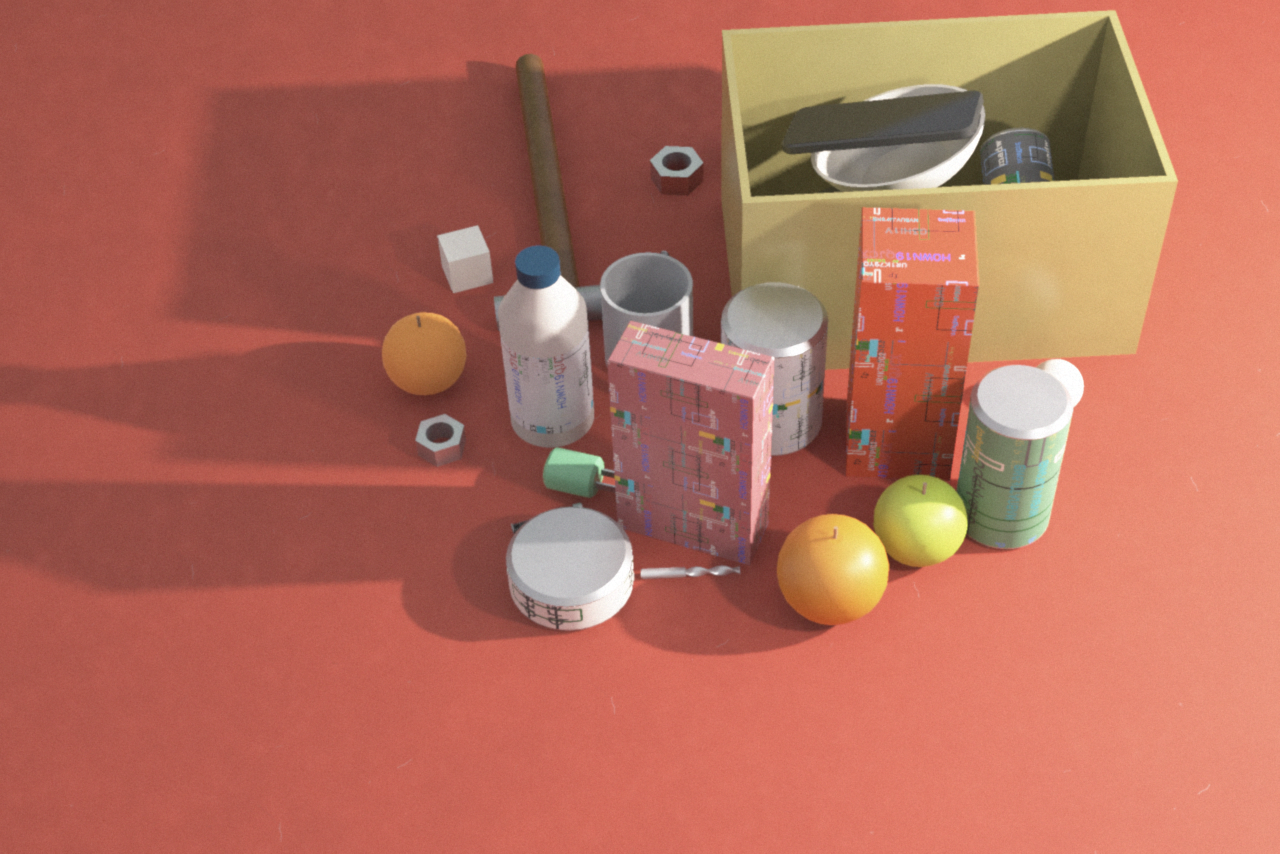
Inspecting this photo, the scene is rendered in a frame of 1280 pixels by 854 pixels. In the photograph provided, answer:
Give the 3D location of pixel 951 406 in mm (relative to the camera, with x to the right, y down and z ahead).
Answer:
(213, -14, 1246)

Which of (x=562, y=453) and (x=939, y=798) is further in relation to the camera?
(x=562, y=453)

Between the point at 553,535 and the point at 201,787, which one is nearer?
the point at 201,787

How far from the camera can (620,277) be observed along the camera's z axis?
136.6 cm

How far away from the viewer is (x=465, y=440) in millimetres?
1341

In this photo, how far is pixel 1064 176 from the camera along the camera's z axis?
1.503 m

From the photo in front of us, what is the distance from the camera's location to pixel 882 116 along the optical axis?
1346 mm

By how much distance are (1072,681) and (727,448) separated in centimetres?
27.1

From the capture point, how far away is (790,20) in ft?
5.511

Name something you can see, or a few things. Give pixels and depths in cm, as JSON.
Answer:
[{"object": "nut", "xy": [437, 431], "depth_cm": 134.1}, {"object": "can", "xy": [795, 350], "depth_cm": 124.5}]

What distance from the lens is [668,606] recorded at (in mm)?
1237

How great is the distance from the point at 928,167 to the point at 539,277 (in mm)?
329

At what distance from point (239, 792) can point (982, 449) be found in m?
0.526

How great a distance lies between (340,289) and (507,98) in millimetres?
270

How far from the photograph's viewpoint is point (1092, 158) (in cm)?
145.5

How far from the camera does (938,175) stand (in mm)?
1310

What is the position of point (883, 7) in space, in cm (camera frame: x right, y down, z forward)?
(22.5, -38.8, 168.9)

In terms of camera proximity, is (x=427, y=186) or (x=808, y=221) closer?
(x=808, y=221)
